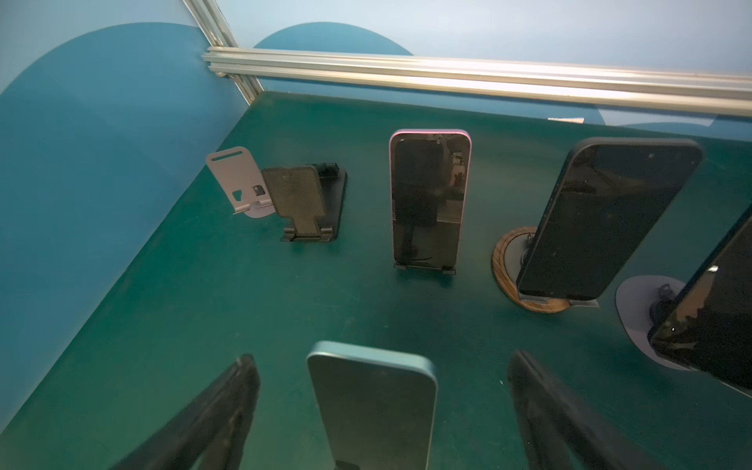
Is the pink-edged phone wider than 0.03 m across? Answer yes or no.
Yes.
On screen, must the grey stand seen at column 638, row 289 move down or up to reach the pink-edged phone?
up
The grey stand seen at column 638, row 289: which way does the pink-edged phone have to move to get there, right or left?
right
